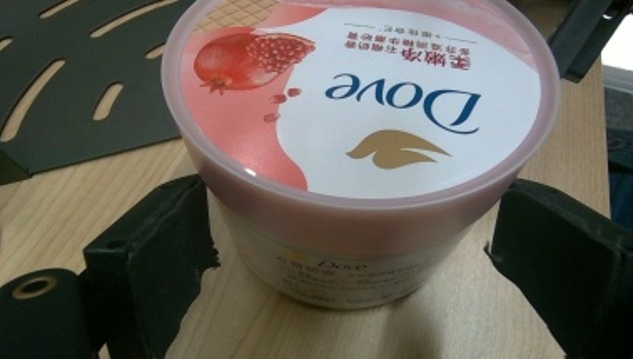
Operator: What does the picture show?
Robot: A pink Dove tub with a pomegranate on its lid sits on a wooden surface between two dark gripper jaws.
Operator: Is the point at (x=421, y=246) at a shallower depth than the point at (x=96, y=99)?
Robot: Yes.
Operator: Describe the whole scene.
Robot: A round pink Dove tub stands on a light wood-grain surface, its lid printed with a pomegranate, a gold bird logo and Chinese text that appear upside down. Dark gripper jaws are on either side of it. A dark slotted panel lies behind it at the upper left.
Operator: Camera distance of the tub at (x=358, y=109)? Round it.
Robot: 7 cm.
Operator: I'd like to know the distance between the point at (x=269, y=106) and the tub at (x=358, y=109). Round it.
Robot: 2 cm.
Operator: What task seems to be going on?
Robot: Gripping the Dove tub
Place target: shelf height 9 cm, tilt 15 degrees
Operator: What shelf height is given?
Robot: 9 cm
